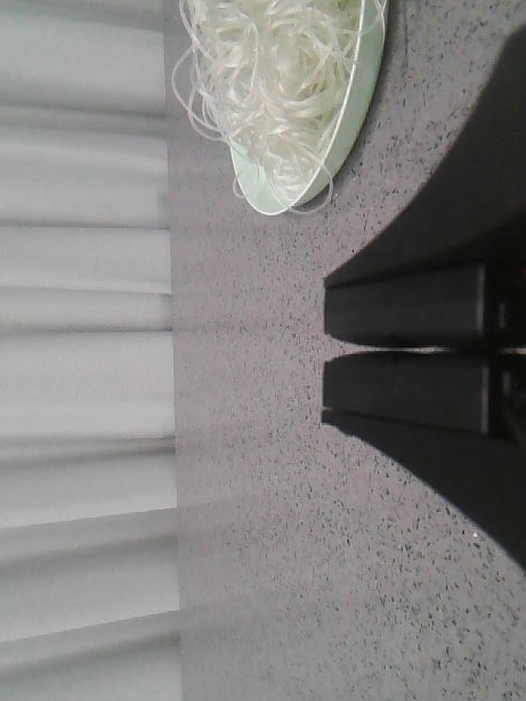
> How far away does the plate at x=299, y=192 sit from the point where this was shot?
327 mm
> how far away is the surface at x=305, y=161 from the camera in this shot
317 mm
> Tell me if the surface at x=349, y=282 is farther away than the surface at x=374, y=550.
no
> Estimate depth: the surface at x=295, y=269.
376 mm
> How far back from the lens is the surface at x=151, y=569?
746 mm
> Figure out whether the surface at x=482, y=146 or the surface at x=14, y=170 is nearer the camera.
the surface at x=482, y=146
